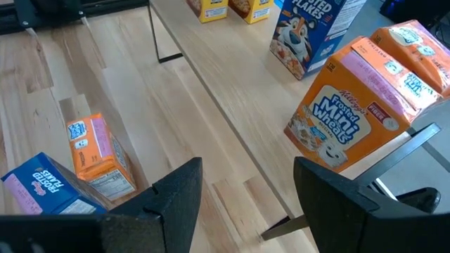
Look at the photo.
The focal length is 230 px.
Would the hand remain short of the yellow cereal box at (209, 10) following a 17 inches forward move along its axis? (Y/N)
N
How would you describe where the orange cereal box at (405, 39) is, relative to the fingers, on all three gripper axes? No need to be exact.
5 inches to the right, 2 inches up and 4 inches forward, relative to the hand.
sideways + vertical offset from gripper axis to the blue cereal box at (314, 20)
No need to be exact.
Approximately 3 inches to the right and 3 inches up.
